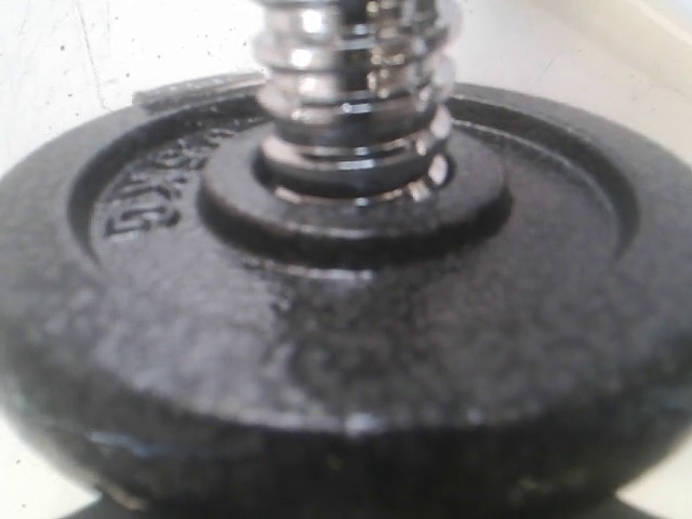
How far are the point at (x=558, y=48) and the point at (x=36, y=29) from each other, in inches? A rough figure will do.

Around 6 inches.

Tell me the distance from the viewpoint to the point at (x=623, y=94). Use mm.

That's 184 millimetres.

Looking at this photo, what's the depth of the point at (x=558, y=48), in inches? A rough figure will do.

About 7 inches from the camera.

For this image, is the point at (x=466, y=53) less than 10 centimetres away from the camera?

Nope

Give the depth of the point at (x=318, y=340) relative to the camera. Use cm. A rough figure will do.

6 centimetres or so.

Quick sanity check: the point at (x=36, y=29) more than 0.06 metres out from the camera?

Yep

